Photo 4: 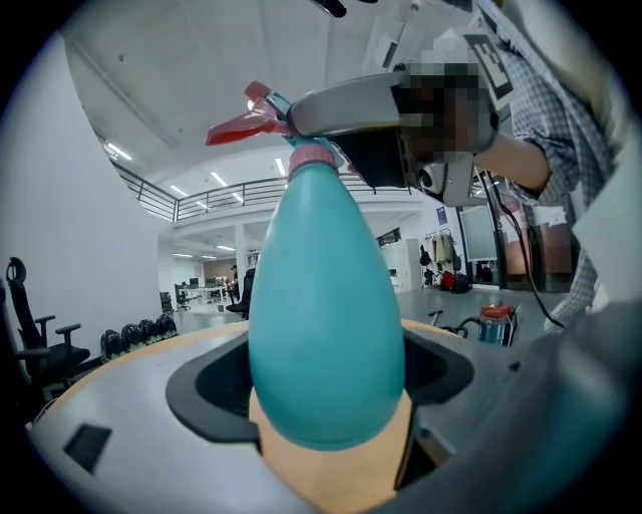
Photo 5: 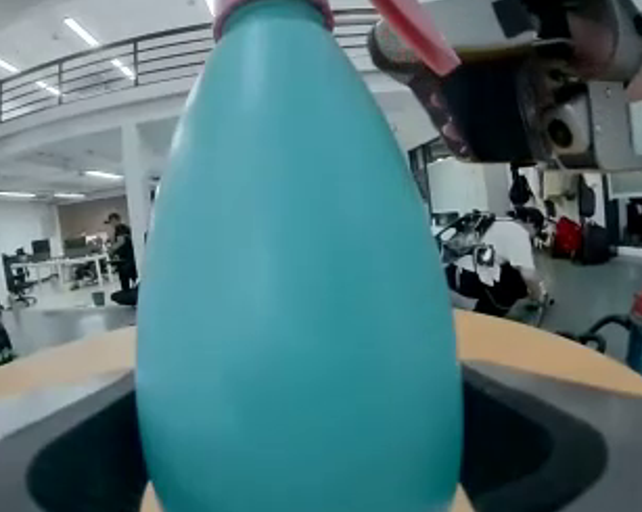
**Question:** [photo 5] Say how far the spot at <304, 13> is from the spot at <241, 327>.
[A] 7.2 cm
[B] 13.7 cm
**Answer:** [A]

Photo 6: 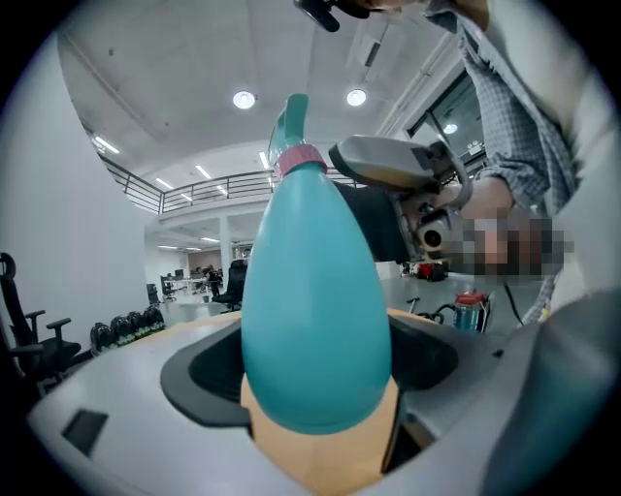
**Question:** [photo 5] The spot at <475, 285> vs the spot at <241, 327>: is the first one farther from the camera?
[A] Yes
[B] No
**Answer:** [A]

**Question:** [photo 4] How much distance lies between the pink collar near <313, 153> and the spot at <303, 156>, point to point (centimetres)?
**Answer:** 0.6 cm.

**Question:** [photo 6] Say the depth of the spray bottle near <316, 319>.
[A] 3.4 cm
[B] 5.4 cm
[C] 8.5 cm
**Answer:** [B]

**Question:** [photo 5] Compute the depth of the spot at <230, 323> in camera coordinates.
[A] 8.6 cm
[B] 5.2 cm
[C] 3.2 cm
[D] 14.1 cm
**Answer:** [B]

